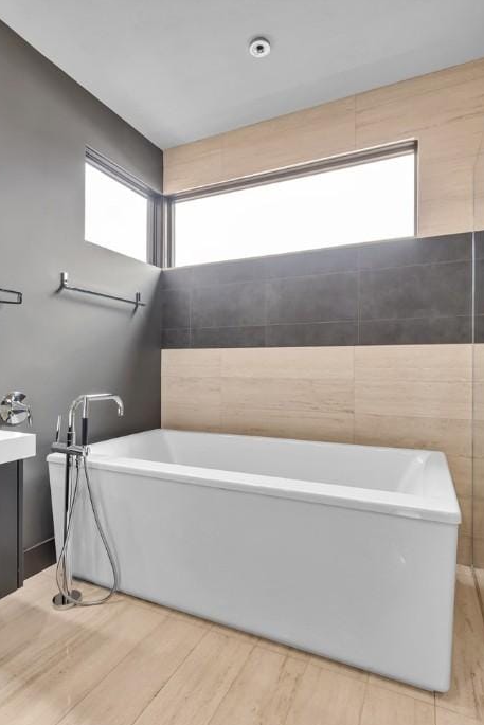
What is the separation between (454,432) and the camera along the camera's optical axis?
2.15 metres

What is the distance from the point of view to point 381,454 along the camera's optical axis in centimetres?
212

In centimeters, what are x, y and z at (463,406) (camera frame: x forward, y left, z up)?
(213, -117, -24)

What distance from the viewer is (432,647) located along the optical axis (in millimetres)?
1260

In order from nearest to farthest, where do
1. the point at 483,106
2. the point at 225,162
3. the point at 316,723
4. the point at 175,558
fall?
the point at 316,723, the point at 175,558, the point at 483,106, the point at 225,162

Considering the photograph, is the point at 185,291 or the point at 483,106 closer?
the point at 483,106

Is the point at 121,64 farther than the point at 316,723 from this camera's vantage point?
Yes

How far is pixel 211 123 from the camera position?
2.71 meters

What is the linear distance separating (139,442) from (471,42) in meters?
2.79

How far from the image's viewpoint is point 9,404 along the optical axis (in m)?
1.93

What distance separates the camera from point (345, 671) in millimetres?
1370

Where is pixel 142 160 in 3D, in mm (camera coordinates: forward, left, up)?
(2862, 696, 1415)

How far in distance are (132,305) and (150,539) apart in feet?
5.21

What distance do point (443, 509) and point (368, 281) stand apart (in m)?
1.49

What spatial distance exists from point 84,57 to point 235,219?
124 cm

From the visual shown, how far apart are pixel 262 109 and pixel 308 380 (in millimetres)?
1727

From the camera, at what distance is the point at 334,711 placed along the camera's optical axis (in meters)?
1.21

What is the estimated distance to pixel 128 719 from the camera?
119cm

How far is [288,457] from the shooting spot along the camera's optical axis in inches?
92.4

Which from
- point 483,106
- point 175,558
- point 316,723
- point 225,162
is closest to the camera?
point 316,723

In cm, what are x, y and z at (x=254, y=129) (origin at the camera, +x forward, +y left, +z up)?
(273, -9, 155)

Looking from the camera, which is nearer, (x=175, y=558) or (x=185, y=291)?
(x=175, y=558)

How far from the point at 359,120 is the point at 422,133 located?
38 cm
